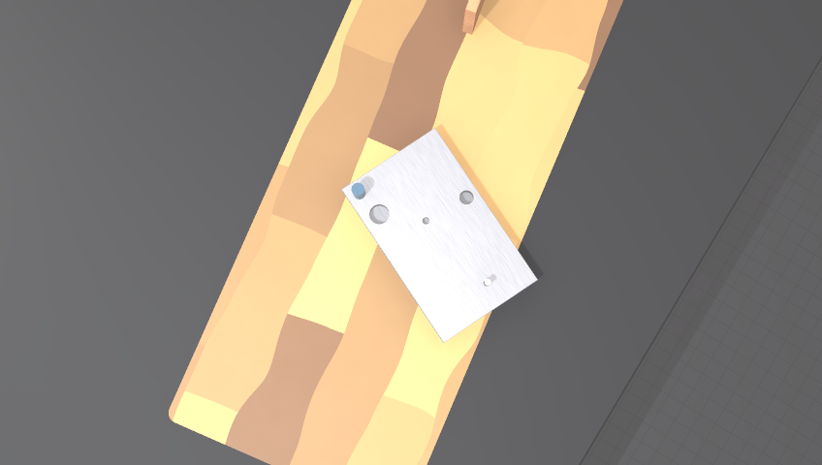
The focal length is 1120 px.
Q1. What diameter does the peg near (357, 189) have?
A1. ~1.2 centimetres.

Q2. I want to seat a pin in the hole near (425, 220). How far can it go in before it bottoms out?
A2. ~0.7 centimetres.

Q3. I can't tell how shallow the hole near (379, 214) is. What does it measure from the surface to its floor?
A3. ~1.2 centimetres.

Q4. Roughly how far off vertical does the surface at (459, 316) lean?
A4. ~90 deg.

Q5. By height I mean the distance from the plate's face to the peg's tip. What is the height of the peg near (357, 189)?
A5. ~2.8 centimetres.

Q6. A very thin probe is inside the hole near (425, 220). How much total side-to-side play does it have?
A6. ~0.7 centimetres.

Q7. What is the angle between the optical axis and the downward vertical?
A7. ~5 deg.

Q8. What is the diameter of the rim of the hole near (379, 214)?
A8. ~1.9 centimetres.

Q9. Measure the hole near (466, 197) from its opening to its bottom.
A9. ~1.3 centimetres.

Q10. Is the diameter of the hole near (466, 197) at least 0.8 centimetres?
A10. Yes.

